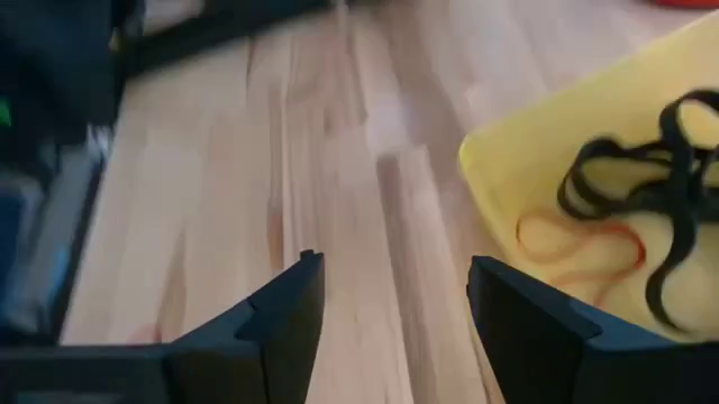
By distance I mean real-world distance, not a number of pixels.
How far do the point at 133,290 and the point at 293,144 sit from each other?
0.198 m

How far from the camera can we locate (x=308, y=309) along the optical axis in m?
0.085

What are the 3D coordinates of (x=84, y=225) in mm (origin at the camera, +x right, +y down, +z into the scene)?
(-302, 23, 385)

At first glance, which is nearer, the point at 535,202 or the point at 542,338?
the point at 542,338

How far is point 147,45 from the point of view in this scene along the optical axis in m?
0.462

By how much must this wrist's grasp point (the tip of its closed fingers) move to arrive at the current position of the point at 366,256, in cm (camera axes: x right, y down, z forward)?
(-1.1, 2.2, 16.8)

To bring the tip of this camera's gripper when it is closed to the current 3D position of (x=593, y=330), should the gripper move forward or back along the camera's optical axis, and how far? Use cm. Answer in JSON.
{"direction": "back", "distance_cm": 4.8}

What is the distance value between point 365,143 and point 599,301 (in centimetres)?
20.9

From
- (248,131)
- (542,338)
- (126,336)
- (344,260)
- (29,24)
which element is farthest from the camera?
(248,131)

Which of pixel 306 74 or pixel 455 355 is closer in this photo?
pixel 455 355

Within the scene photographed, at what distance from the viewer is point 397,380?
23.4 centimetres

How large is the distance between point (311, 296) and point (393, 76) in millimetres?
298

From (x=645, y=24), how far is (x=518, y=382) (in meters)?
0.342

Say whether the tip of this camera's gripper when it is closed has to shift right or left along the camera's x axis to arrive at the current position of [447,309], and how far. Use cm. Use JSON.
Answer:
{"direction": "right", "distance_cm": 4.3}

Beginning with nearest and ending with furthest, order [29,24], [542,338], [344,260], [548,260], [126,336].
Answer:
1. [542,338]
2. [29,24]
3. [548,260]
4. [344,260]
5. [126,336]

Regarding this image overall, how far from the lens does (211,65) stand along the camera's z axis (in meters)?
0.440

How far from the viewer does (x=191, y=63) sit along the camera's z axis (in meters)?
0.455

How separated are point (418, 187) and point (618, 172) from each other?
13.6 centimetres

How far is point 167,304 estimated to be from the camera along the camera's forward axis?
31.1 centimetres

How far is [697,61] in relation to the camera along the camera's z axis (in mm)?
221

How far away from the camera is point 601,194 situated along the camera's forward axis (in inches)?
8.95

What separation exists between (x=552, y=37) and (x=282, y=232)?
11.27 inches

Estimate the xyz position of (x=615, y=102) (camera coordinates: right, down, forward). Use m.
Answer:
(0.157, -0.064, 0.229)

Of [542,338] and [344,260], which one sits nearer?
[542,338]

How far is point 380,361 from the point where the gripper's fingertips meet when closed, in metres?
0.159

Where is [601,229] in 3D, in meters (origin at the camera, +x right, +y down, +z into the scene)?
(0.152, 0.017, 0.235)

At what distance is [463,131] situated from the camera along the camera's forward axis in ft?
0.981
